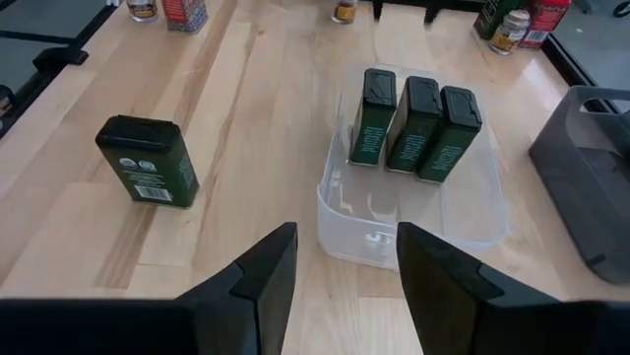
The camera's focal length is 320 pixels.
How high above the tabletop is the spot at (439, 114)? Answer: about 8.5 centimeters
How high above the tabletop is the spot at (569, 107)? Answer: about 7.2 centimeters
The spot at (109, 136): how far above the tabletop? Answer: about 8.2 centimeters
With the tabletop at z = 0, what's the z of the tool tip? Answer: about 16.8 centimeters
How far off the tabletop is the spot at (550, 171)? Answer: about 1.8 centimeters
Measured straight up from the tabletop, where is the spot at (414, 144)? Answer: about 4.8 centimeters
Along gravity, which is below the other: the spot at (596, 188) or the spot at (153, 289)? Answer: the spot at (153, 289)
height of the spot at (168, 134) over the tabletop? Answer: about 8.1 centimeters
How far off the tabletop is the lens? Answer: about 26.4 centimeters
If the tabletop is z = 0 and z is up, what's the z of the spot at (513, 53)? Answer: about 0.0 centimeters
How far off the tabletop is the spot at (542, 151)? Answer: about 2.1 centimeters
